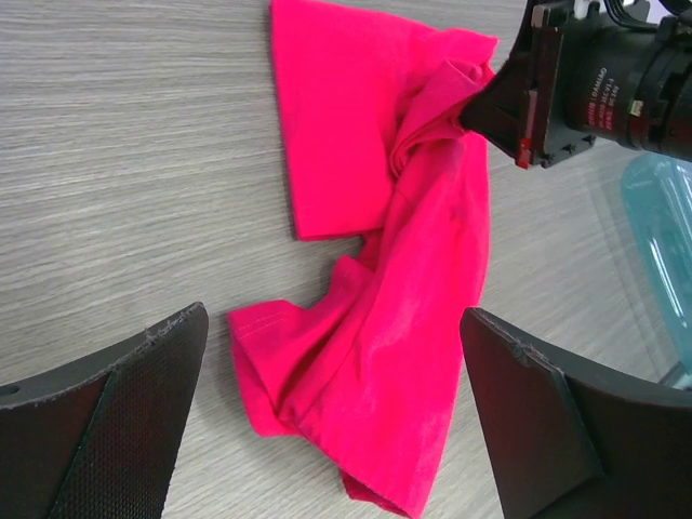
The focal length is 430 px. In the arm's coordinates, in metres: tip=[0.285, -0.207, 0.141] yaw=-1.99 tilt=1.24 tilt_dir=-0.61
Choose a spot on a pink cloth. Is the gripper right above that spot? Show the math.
Pink cloth: pixel (354, 373)
Going straight down, the gripper lands at: (261, 341)
Gap right in the picture ≈ 0.045 m
Gap up in the picture ≈ -0.016 m
Picture right, in the arm's axes = (cos(yaw), sin(yaw)) = (cos(-1.99), sin(-1.99)) = (-0.407, -0.913)
Picture up, in the arm's axes = (-sin(yaw), cos(yaw)) = (0.913, -0.407)
Move = gap right * picture right + gap up * picture up = 0.045 * (-0.407, -0.913) + (-0.016) * (0.913, -0.407) = (-0.033, -0.035) m
New position = tip + move = (0.285, -0.207) + (-0.033, -0.035) = (0.252, -0.242) m
Length of the move = sqrt((-0.033)^2 + (-0.035)^2) = 0.048 m
Lined up (within 0.02 m)? 0.048 >= 0.02, so no
